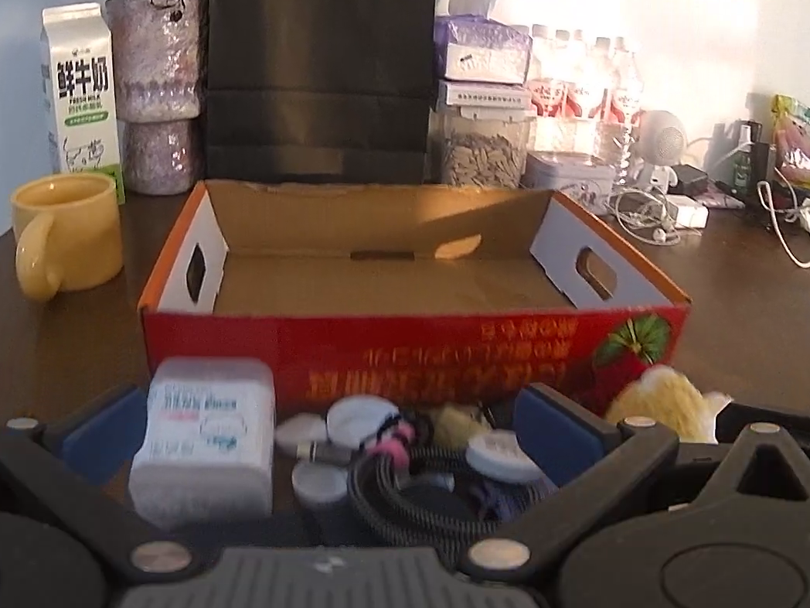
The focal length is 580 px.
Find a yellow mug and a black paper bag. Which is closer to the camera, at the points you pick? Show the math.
Yellow mug: pixel (69, 233), depth ≈ 42.1 cm
Black paper bag: pixel (321, 56), depth ≈ 61.6 cm
Comparison: 42.1 < 61.6
Closer: yellow mug
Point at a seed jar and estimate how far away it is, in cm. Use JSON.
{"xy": [479, 137], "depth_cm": 64.1}
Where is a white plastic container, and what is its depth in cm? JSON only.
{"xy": [205, 438], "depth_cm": 24.1}
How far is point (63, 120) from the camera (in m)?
0.563
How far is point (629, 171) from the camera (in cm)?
74.7
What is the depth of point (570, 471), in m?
0.105
